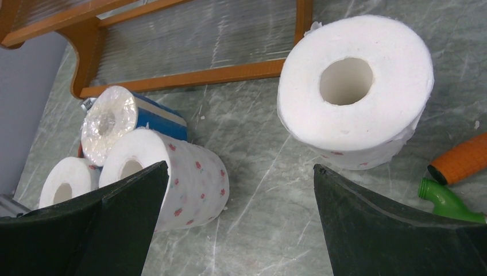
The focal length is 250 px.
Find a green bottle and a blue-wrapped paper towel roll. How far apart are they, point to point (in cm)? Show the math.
Green bottle: at (450, 208), depth ~ 21.6 cm
Blue-wrapped paper towel roll: at (122, 112), depth ~ 32.0 cm
Offset across the image ~ 35.2 cm
Depth offset = 32.0 - 21.6 = 10.4 cm
Distance = sqrt(offset across the image**2 + depth offset**2) = sqrt(35.2**2 + 10.4**2) = 36.7 cm
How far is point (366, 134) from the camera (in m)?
0.17
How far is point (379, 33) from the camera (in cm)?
18.5
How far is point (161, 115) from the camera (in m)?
0.35
